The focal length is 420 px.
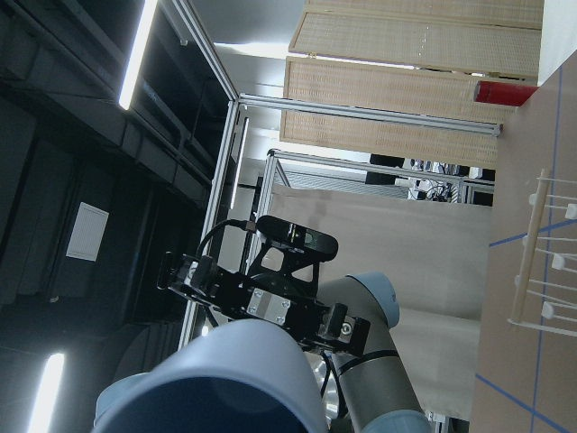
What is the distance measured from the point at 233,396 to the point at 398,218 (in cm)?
178.3

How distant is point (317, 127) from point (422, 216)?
639 mm

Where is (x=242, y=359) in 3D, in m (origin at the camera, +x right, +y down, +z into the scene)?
(-0.018, 0.056, 0.161)

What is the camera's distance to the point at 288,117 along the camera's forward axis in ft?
6.435

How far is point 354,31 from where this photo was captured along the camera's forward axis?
2004 millimetres

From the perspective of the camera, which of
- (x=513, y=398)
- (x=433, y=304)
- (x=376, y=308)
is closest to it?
(x=376, y=308)

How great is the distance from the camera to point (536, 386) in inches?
34.12

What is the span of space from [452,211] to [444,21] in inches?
36.52

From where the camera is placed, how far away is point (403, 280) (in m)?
1.879

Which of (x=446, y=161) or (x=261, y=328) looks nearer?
(x=261, y=328)

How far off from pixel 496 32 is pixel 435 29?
27.9 centimetres

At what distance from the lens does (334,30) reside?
2013 mm

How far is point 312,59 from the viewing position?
1.879 metres

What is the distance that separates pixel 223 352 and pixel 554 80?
3.791 ft

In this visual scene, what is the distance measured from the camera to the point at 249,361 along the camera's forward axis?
15.8cm

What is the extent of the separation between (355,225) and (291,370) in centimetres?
181.9

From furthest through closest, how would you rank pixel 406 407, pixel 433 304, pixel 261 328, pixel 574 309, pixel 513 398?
pixel 433 304
pixel 513 398
pixel 574 309
pixel 406 407
pixel 261 328

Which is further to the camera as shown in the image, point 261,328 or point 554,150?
point 554,150

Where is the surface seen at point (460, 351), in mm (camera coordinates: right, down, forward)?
(723, 575, 1752)

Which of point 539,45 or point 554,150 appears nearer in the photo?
point 554,150

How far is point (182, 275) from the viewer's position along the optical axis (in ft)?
1.012

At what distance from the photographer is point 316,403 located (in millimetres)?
159

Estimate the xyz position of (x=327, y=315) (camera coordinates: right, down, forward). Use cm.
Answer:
(2.9, 7.4, 30.6)
